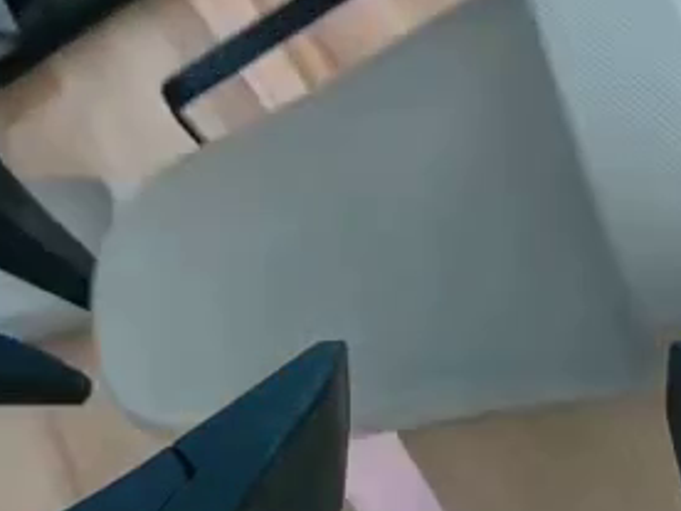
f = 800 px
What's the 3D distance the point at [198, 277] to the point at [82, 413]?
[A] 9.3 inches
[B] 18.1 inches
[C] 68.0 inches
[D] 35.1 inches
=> A
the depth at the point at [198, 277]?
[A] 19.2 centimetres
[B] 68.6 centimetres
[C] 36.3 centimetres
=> A
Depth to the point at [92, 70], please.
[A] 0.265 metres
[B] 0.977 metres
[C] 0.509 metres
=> C
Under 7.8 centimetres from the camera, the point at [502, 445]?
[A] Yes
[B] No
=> B
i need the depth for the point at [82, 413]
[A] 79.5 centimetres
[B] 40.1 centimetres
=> B
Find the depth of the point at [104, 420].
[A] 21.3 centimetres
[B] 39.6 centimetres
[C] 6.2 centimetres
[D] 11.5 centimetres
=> B
